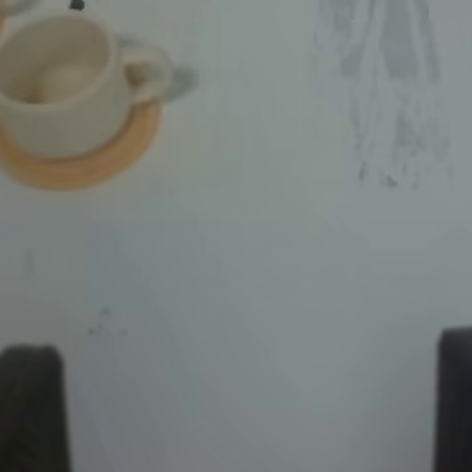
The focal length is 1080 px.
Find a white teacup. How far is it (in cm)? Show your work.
Pixel: (42, 79)
Endpoints: (8, 132), (115, 39)
Span in pixels = √((115 - 8)² + (132 - 39)²) = 142 px
Physical span ≈ 5.7 cm
Distance = focal length · physical span / span in pixels = 1080 · 5.7 / 142 = 43.4 cm
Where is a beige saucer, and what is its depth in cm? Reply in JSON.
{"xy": [78, 173], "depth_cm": 44.7}
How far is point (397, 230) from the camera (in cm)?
41.2
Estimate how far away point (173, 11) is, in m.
0.507
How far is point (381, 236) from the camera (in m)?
0.411
